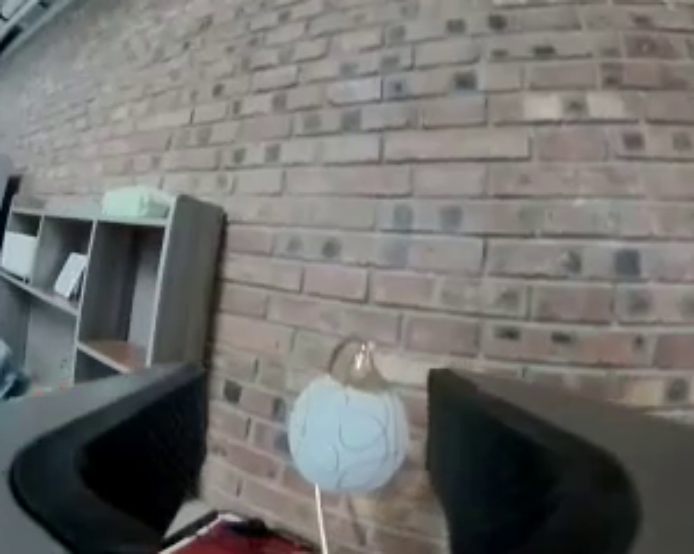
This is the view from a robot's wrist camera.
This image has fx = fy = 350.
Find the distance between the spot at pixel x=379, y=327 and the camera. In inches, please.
22.3 inches.

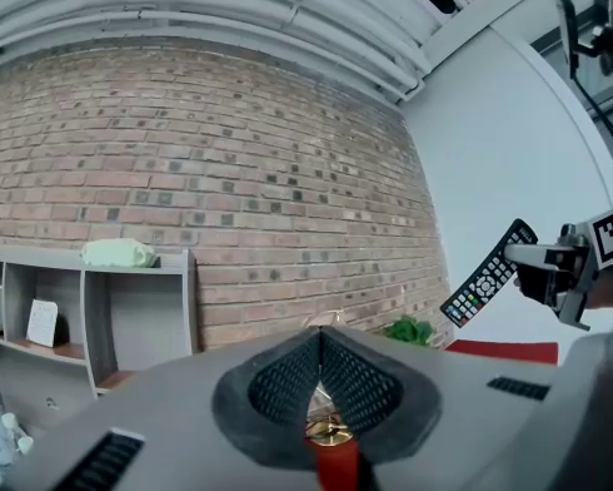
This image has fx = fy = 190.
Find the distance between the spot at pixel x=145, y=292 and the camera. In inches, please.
17.2 inches.

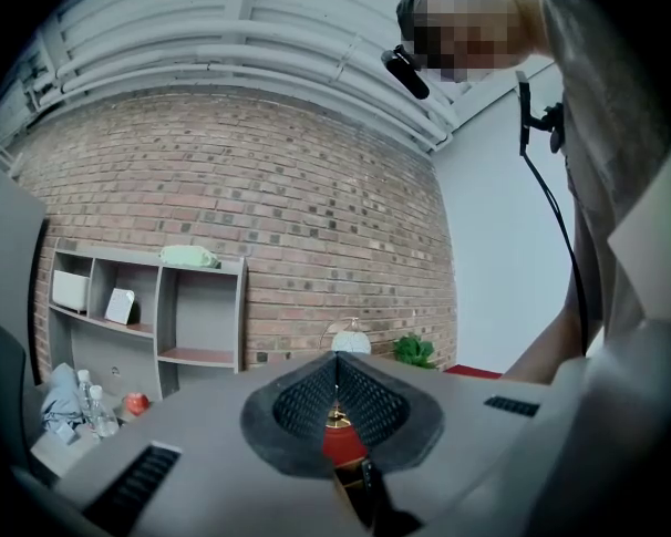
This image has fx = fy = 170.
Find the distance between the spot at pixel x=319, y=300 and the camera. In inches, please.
27.4 inches.

